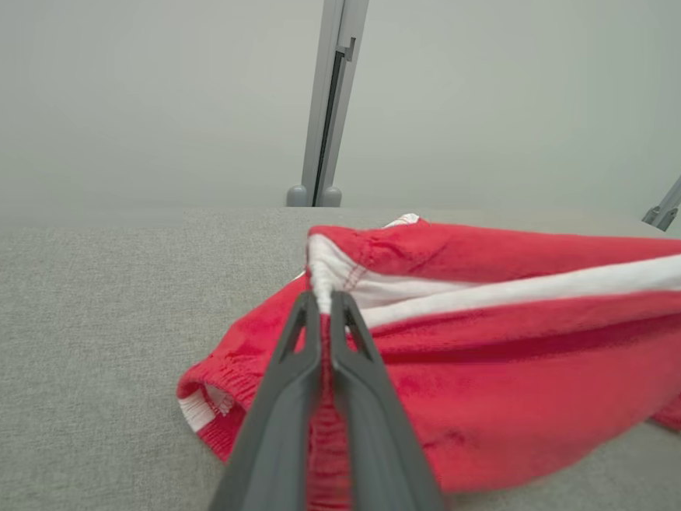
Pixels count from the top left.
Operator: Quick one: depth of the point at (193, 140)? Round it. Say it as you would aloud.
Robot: Sixty-six centimetres
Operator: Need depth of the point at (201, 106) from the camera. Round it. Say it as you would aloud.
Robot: Sixty-three centimetres
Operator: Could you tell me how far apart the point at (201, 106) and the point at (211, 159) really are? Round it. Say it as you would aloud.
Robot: Nine centimetres
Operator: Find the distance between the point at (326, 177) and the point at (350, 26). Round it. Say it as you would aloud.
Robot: Twenty-seven centimetres
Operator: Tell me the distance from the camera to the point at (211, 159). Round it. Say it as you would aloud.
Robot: Sixty-nine centimetres
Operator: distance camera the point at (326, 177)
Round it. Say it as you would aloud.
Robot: Seventy-eight centimetres
